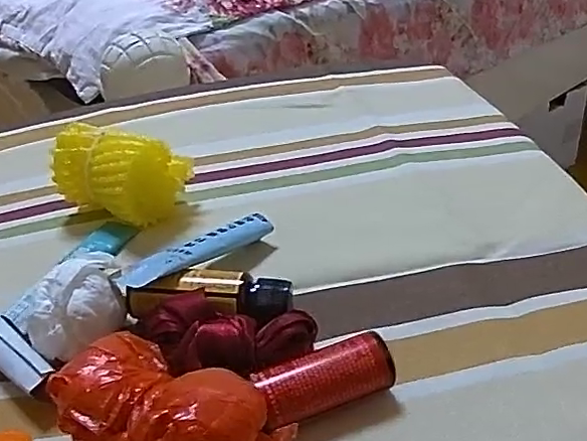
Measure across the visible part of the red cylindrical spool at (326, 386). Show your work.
True size ≈ 2.2 cm
Edges: (313, 351), (336, 409)
Size in pixels = √((336 − 313)² + (409 − 351)²) = 62 px
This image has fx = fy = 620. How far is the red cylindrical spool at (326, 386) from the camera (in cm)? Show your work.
Distance from the camera = focal length × true size ÷ size in pixels = 620 × 2.2 ÷ 62 = 22.0 cm
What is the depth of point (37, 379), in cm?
22.3
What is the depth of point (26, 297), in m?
0.268
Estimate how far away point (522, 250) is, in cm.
29.6
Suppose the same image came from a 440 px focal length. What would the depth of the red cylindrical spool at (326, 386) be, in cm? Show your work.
Distance from the camera = focal length × true size ÷ size in pixels = 440 × 2.2 ÷ 62 = 15.6 cm
